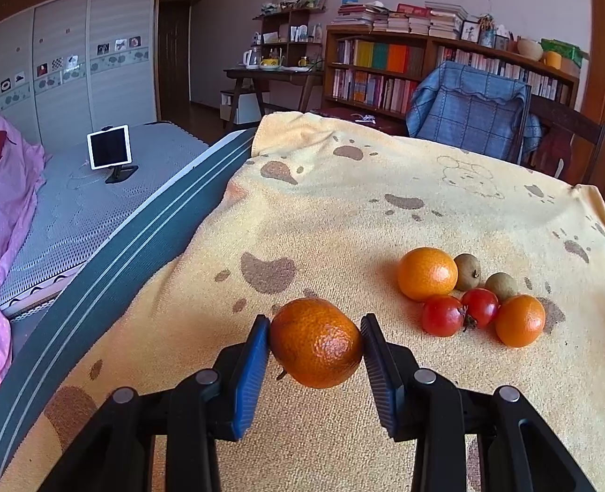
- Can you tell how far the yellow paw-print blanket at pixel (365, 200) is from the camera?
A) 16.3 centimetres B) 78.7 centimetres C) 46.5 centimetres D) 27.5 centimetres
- D)
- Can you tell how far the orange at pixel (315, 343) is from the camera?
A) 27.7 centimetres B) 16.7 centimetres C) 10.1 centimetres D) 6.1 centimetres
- C)
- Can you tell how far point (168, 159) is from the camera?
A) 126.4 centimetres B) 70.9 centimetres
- A)
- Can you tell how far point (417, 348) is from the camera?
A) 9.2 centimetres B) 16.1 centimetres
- B)
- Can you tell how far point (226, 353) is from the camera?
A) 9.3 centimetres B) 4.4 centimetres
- A)
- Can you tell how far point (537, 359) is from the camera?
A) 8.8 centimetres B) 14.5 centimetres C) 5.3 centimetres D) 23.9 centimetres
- B)
